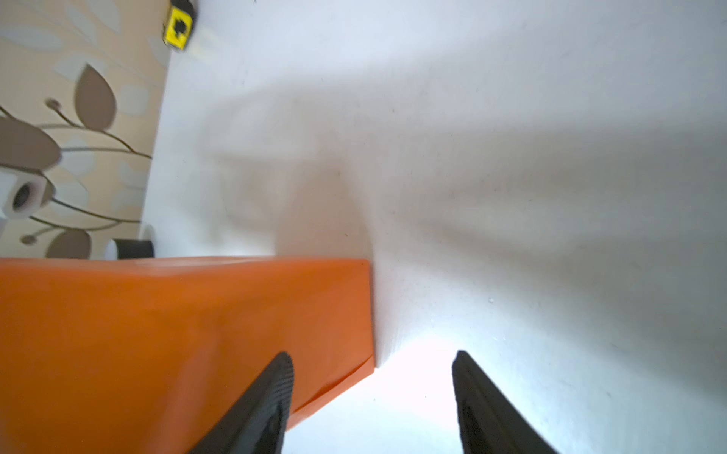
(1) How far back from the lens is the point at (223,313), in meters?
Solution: 0.104 m
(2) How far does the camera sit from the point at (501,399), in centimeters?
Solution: 7.1 cm
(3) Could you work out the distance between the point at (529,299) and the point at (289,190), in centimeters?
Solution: 22.4 cm
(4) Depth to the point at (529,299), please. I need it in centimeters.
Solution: 14.5 cm
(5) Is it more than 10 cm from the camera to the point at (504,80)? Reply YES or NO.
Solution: YES
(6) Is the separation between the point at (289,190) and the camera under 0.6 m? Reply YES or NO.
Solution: YES
